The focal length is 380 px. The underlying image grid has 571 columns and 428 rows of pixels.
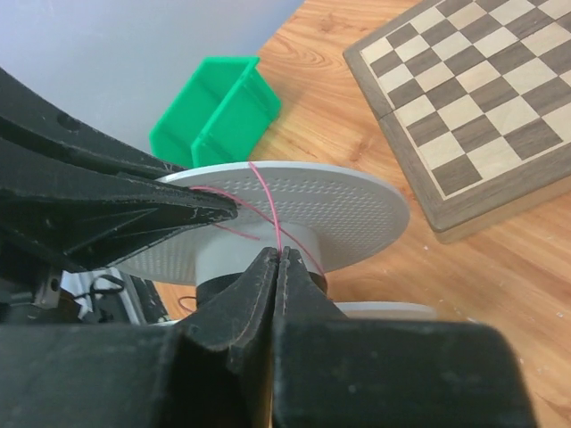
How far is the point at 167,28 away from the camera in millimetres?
582

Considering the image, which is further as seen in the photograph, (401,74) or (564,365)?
(401,74)

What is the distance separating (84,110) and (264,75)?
0.910 ft

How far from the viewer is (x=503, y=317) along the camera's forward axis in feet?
0.877

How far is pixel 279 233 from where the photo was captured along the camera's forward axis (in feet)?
0.675

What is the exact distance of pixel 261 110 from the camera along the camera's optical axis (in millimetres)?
500

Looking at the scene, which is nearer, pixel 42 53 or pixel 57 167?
pixel 57 167

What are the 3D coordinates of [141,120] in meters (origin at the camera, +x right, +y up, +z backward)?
(-0.236, 0.153, -0.629)

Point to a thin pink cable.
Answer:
(267,192)

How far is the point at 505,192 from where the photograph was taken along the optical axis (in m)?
0.285

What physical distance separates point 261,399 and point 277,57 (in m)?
0.592

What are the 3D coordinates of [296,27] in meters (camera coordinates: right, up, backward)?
(0.018, 0.301, -0.613)

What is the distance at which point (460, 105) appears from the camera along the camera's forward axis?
342 millimetres

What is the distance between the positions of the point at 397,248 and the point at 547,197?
0.120 m

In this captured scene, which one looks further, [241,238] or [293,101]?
[293,101]

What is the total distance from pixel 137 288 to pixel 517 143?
465mm

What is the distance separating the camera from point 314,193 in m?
0.192

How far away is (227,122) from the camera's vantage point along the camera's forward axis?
46.4 centimetres
